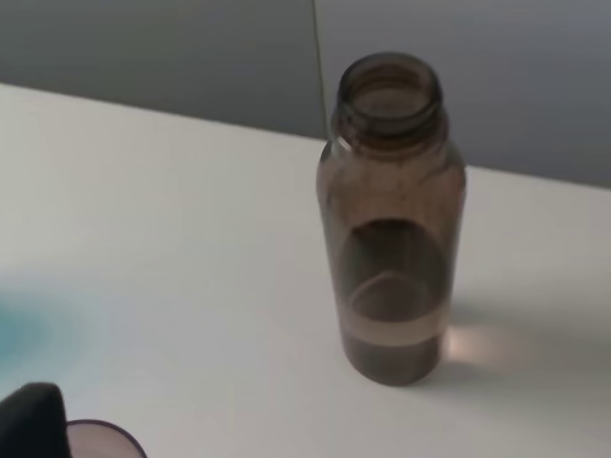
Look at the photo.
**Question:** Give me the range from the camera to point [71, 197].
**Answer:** ~53.7 cm

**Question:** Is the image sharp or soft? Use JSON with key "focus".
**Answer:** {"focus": "soft"}

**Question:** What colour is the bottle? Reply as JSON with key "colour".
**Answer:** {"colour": "translucent brown"}

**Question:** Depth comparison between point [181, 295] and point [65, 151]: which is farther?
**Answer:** point [65, 151]

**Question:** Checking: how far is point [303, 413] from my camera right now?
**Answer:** ~42.4 cm

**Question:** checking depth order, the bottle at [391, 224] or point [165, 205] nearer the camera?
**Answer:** the bottle at [391, 224]

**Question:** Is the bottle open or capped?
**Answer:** open, no cap

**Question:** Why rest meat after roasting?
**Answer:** Resting lets the juices settle so the meat stays moist when it is cut.

